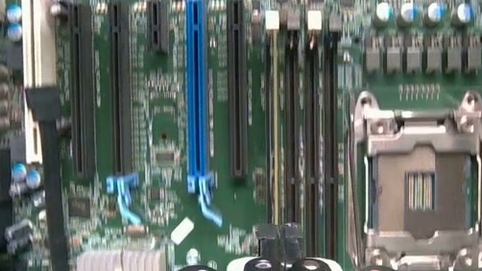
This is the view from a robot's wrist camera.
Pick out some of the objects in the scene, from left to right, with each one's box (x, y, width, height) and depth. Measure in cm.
1. black expansion slot: [68, 4, 28, 176]; 19.6 cm
2. black expansion slot: [108, 2, 25, 172]; 19.8 cm
3. black memory slot: [264, 36, 14, 187]; 19.7 cm
4. black memory slot: [283, 31, 18, 192]; 19.7 cm
5. black memory slot: [304, 45, 16, 211]; 19.6 cm
6. black memory slot: [324, 37, 15, 222]; 19.7 cm

